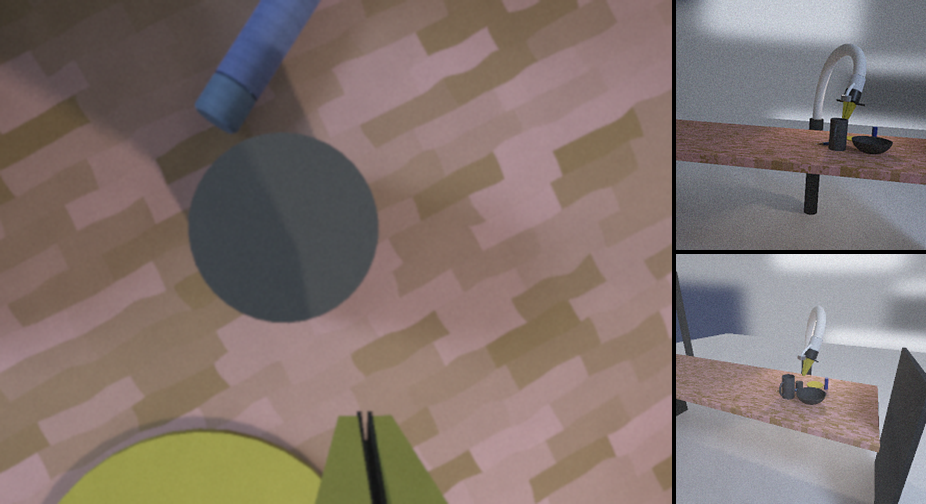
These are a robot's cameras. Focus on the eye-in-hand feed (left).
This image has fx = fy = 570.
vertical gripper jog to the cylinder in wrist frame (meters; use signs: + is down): -0.032
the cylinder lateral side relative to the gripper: left
